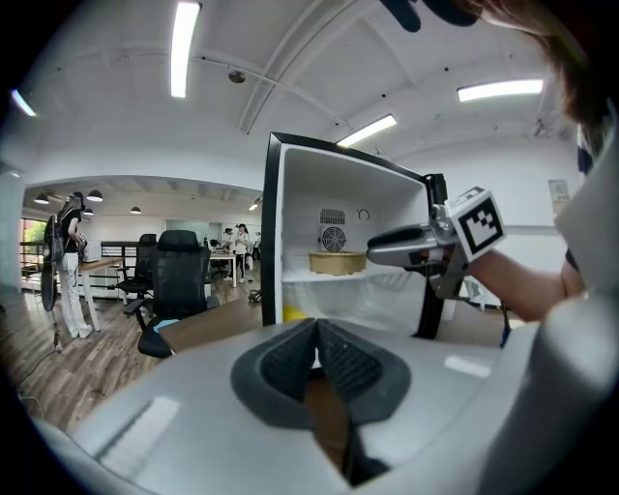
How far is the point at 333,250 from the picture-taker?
18.60 inches

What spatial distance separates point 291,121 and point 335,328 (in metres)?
3.51

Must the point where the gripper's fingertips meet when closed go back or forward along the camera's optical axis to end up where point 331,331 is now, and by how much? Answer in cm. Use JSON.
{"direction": "back", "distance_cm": 2.2}

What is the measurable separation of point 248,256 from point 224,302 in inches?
72.02

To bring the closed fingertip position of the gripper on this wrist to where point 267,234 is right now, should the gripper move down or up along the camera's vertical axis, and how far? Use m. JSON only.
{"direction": "up", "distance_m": 0.072}

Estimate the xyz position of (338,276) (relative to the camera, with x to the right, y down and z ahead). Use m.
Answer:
(0.059, 0.063, 0.304)

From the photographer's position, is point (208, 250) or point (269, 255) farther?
point (208, 250)

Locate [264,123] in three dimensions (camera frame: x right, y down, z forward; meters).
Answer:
(-0.961, -2.541, 2.397)

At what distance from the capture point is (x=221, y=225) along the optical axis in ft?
14.29

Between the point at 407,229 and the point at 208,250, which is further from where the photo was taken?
the point at 208,250

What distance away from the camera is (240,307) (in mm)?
597

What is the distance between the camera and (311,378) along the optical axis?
25.7 centimetres

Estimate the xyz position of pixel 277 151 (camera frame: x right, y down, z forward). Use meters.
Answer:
(-0.058, -0.163, 0.220)

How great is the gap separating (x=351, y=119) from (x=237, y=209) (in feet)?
13.75

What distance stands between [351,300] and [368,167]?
0.43 metres

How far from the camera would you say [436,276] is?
184 mm

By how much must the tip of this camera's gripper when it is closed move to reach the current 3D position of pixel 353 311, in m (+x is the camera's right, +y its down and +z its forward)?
(0.144, 0.182, 0.378)

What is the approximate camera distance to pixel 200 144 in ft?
6.90

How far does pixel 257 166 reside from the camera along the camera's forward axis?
2880mm

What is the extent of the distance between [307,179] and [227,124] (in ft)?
11.86

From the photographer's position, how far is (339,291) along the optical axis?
491mm

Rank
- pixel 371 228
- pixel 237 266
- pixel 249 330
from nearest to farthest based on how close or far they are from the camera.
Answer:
pixel 249 330 → pixel 371 228 → pixel 237 266

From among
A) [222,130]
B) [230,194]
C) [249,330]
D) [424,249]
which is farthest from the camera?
[230,194]

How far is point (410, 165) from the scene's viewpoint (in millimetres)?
2701

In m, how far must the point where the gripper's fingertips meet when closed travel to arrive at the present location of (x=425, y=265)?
0.17

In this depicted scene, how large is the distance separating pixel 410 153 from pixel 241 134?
3811mm

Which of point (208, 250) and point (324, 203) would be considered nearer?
point (324, 203)
